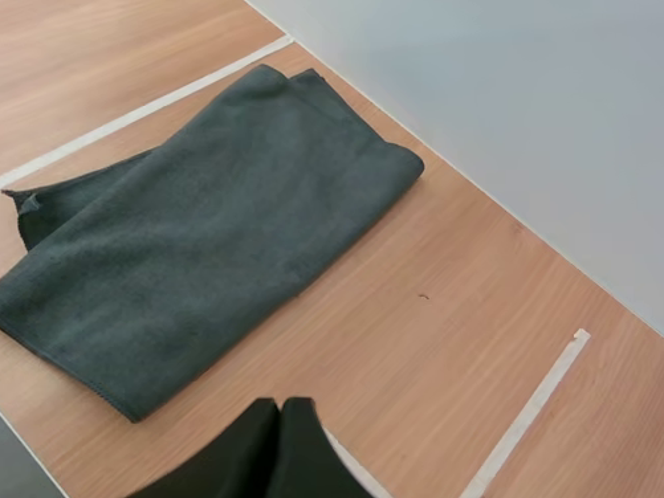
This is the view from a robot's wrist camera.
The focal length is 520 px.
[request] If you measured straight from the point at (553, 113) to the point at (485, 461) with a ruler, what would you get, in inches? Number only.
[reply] 11.4
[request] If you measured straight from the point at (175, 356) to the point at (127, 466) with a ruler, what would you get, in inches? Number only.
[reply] 3.1
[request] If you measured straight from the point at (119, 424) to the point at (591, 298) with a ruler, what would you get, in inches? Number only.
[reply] 16.7
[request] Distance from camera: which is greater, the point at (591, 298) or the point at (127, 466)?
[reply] point at (591, 298)
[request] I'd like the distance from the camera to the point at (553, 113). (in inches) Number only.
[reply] 17.1
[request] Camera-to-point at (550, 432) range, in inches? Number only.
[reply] 15.9
